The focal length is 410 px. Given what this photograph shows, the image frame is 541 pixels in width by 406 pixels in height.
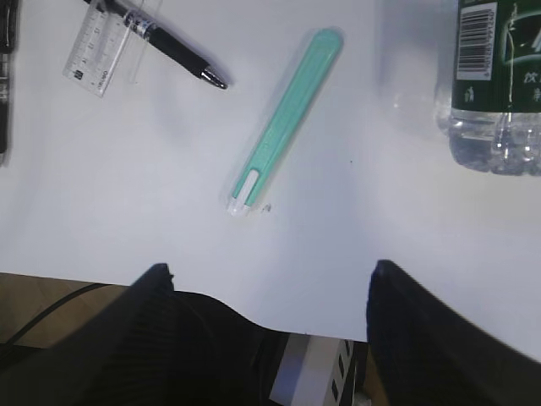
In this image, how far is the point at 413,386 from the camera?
0.088m

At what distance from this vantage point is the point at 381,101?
0.797ft

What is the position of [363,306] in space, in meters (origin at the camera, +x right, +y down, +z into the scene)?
(0.063, 0.082, 0.288)

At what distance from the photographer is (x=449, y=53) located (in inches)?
8.95

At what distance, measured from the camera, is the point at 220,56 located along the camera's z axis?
0.258 m

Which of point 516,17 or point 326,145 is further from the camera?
point 326,145

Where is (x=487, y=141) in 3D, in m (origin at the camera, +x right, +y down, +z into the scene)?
(0.096, -0.020, 0.188)

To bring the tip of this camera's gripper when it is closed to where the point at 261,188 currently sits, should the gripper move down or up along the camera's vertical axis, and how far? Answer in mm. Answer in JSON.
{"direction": "up", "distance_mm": 25}

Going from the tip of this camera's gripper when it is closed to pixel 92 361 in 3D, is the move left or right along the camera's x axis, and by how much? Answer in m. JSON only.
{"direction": "left", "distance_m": 0.030}

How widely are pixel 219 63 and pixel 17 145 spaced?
0.177m

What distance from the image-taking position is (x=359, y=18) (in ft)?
0.762

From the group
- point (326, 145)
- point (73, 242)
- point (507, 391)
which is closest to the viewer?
point (507, 391)

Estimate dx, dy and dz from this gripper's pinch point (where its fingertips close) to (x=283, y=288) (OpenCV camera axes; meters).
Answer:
(0.009, 0.047, 0.178)

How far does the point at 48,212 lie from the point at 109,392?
297mm

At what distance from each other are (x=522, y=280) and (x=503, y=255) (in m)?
0.020

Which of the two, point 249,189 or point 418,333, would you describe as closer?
point 418,333

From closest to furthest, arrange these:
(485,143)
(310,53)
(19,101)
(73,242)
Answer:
(485,143)
(310,53)
(19,101)
(73,242)

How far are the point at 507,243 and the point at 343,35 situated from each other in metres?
0.157

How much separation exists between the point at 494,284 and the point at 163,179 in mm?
228

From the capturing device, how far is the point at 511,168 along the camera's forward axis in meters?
0.188

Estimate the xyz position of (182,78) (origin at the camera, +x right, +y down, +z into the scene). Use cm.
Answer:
(-5.8, -7.0, 26.8)

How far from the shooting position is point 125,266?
330mm

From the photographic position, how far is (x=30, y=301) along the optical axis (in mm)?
1601

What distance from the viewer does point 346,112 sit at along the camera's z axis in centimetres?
25.0

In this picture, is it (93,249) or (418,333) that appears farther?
(93,249)

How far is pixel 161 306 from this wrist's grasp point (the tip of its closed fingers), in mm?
31

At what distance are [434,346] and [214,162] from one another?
221mm
